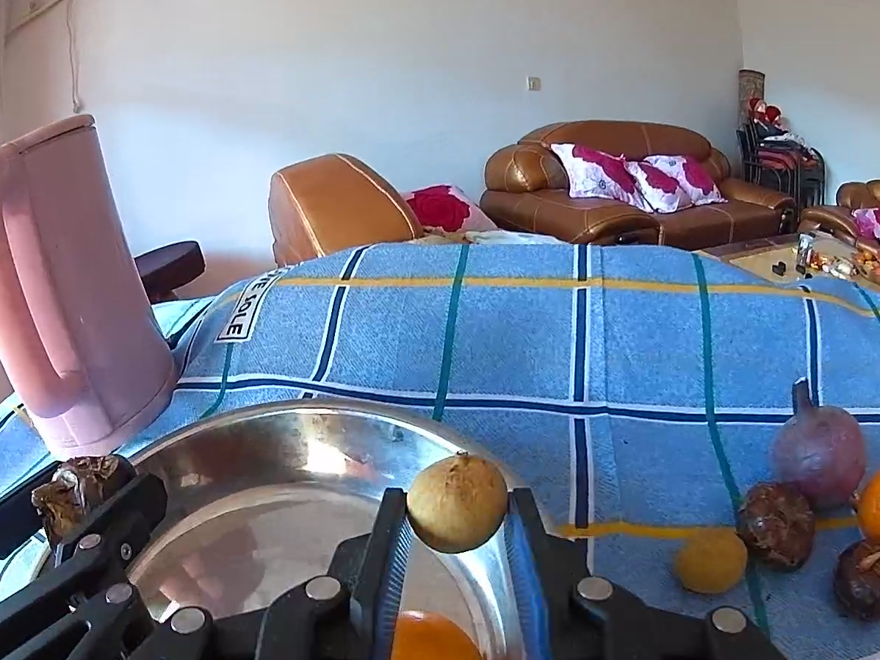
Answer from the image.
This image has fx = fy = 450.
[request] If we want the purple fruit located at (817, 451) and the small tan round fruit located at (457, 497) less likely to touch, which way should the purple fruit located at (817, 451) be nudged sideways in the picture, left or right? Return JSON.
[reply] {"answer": "right"}
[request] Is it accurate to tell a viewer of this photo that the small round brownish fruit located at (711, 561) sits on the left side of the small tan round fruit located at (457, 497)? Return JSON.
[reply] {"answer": "no"}
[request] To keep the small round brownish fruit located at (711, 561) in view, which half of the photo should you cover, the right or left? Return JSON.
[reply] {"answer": "left"}
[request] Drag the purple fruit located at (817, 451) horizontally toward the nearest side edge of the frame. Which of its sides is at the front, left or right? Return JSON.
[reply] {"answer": "right"}
